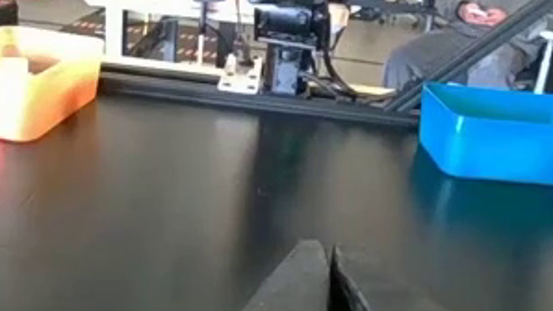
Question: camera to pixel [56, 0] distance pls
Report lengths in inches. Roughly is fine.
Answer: 183 in

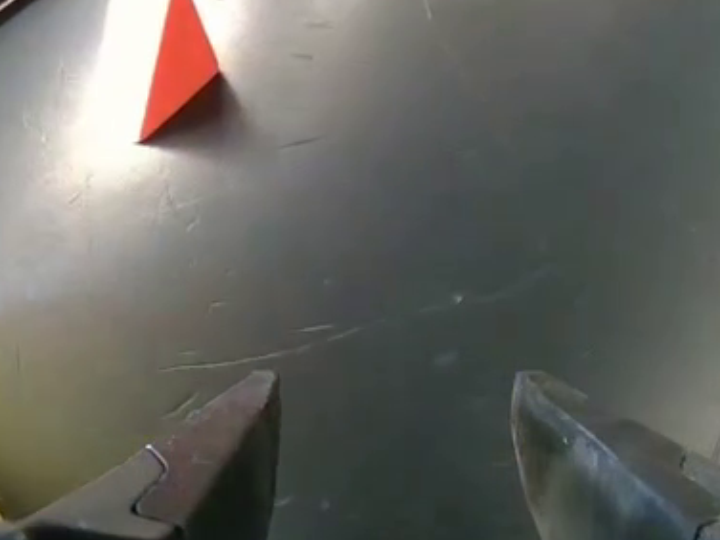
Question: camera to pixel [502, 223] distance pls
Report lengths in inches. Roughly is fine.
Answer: 7 in

